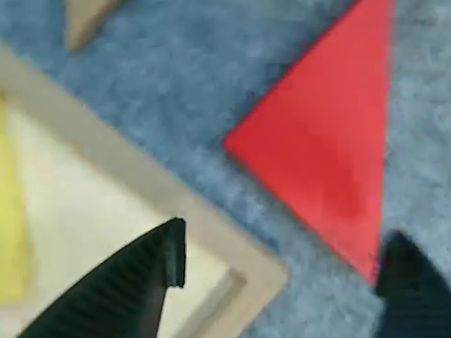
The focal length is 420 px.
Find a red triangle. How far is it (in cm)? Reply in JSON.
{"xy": [329, 142], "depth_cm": 13.1}
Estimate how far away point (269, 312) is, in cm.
14.8
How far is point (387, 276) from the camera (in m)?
0.099
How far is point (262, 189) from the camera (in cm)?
14.0
